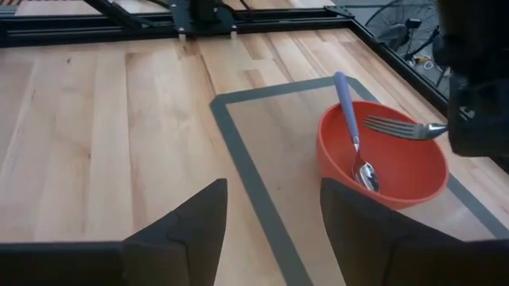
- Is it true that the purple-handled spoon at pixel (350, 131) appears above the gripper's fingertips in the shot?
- Yes.
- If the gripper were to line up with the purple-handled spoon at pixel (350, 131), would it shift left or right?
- Right, I think.
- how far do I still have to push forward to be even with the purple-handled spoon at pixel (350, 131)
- Looks like 22.0 cm.
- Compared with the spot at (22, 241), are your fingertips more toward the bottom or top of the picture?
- The fingertips are nearer the top of the picture than the spot at (22, 241).
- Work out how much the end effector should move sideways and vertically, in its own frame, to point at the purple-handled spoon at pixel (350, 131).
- Move 11.4 cm to the right and 4.4 cm down.
